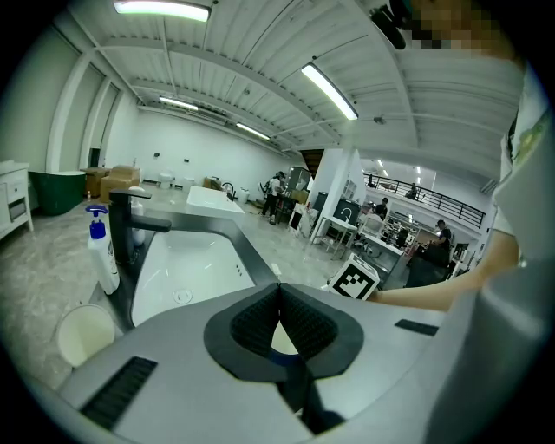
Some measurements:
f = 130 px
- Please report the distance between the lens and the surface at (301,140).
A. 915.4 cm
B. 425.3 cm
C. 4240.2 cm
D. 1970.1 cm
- B
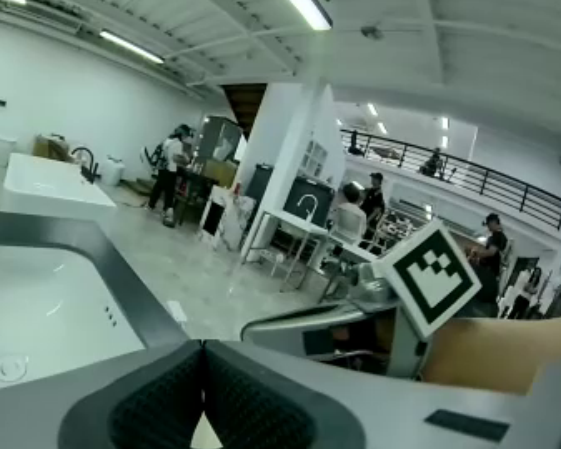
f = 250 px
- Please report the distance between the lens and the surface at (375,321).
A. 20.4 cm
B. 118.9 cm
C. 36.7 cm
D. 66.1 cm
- A
